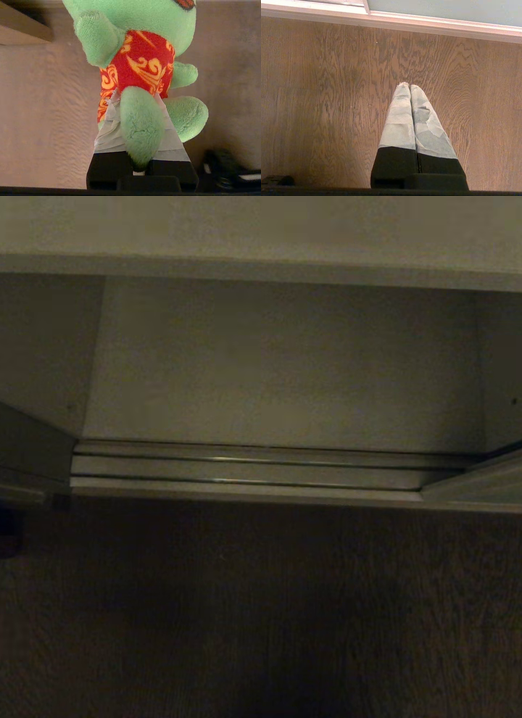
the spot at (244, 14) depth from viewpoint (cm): 63.2
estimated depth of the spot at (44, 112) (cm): 62.8
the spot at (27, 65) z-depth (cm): 59.0
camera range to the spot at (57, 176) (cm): 68.4
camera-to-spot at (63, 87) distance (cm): 61.7
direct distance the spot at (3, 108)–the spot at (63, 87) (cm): 23.9
